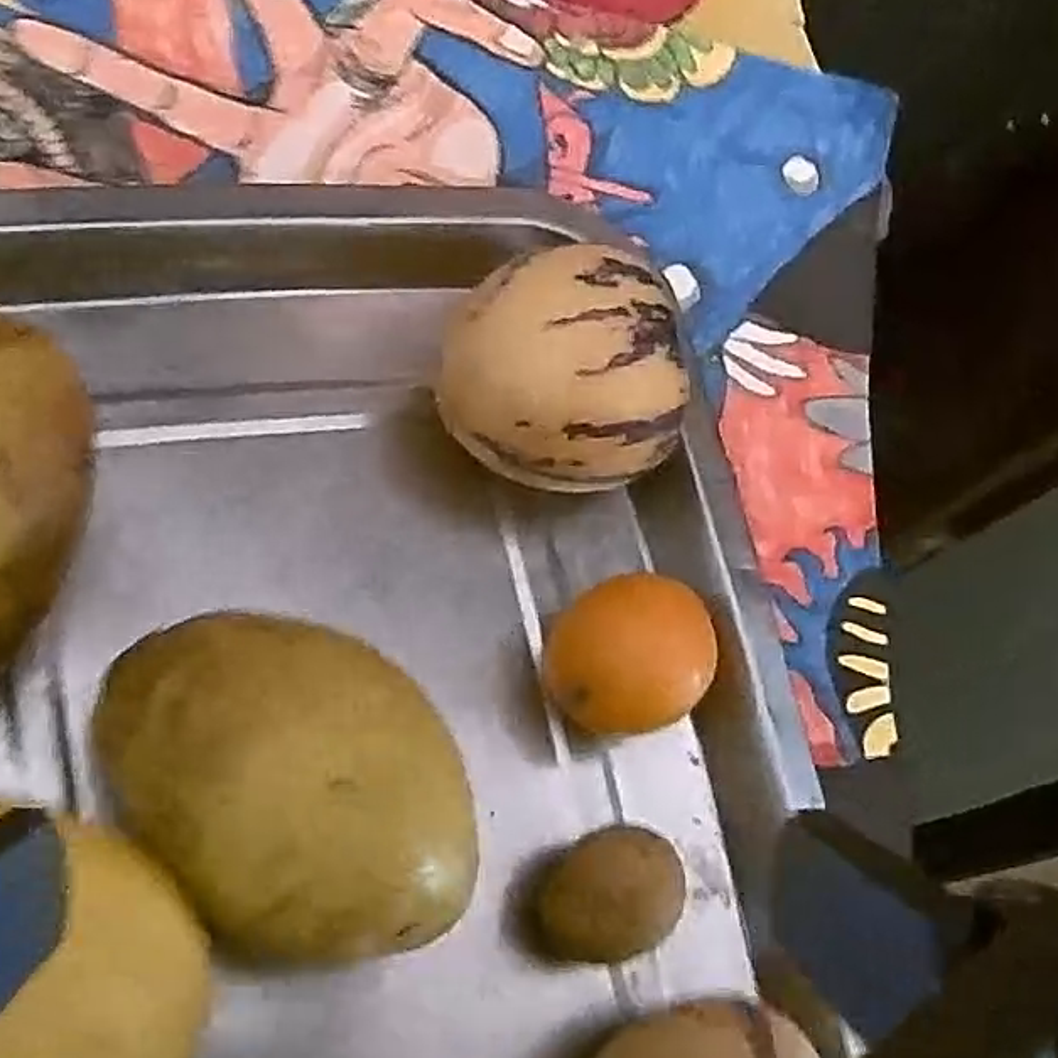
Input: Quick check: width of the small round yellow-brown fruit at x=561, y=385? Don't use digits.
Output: Five centimetres.
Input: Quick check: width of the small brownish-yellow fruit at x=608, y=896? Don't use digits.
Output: Three centimetres.
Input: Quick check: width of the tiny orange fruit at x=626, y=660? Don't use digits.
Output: Four centimetres.
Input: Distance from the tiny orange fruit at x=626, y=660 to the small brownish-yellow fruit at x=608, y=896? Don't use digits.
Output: Five centimetres.
